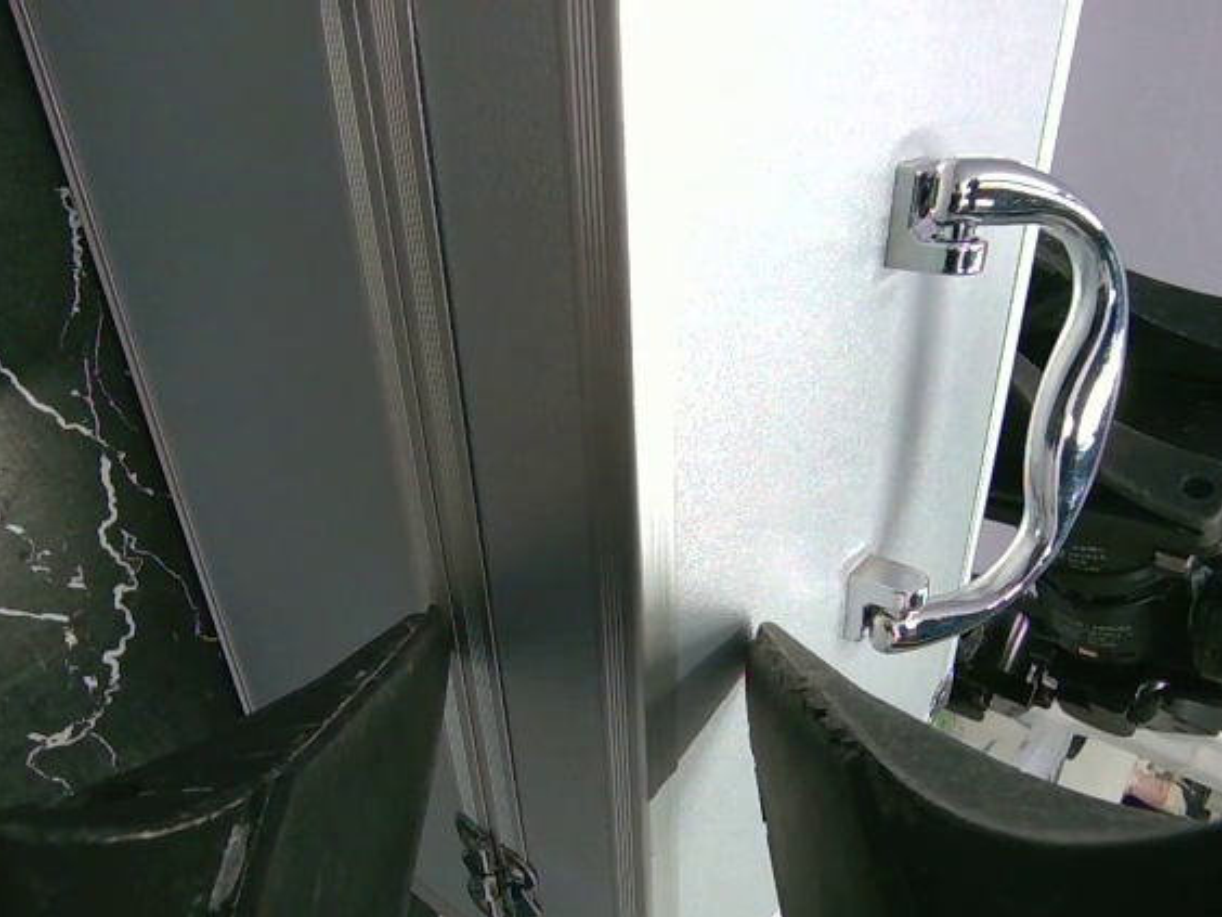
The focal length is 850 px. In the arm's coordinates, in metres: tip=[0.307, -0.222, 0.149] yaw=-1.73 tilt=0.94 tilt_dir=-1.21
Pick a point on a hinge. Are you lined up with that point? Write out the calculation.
Hinge: pixel (501, 883)
Spot straight below the gripper: (589, 634)
Error right in the picture ≈ -0.015 m
Error up in the picture ≈ -0.058 m
Picture right, in the arm's axes = (cos(yaw), sin(yaw)) = (cos(-1.73), sin(-1.73)) = (-0.159, -0.987)
Picture up, in the arm's axes = (-sin(yaw), cos(yaw)) = (0.987, -0.159)
Move = error right × picture right + error up × picture up = -0.015 × (-0.159, -0.987) + (-0.058) × (0.987, -0.159) = (-0.055, 0.024) m
Target = tip + move = (0.307, -0.222) + (-0.055, 0.024) = (0.252, -0.198) m
Distance to move = √((-0.055)² + 0.024²) = 0.060 m
Lined up (within 0.02 m)? 0.060 ≥ 0.02, so no
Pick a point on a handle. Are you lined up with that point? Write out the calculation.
Handle: pixel (945, 196)
Spot straight below the gripper: (589, 634)
Error right in the picture ≈ 0.047 m
Error up in the picture ≈ 0.070 m
Picture right, in the arm's axes = (cos(yaw), sin(yaw)) = (cos(-1.73), sin(-1.73)) = (-0.159, -0.987)
Picture up, in the arm's axes = (-sin(yaw), cos(yaw)) = (0.987, -0.159)
Move = error right × picture right + error up × picture up = 0.047 × (-0.159, -0.987) + 0.070 × (0.987, -0.159) = (0.062, -0.058) m
Target = tip + move = (0.307, -0.222) + (0.062, -0.058) = (0.369, -0.280) m
Distance to move = √(0.062² + (-0.058)²) = 0.085 m
Lined up (within 0.02 m)? 0.085 ≥ 0.02, so no
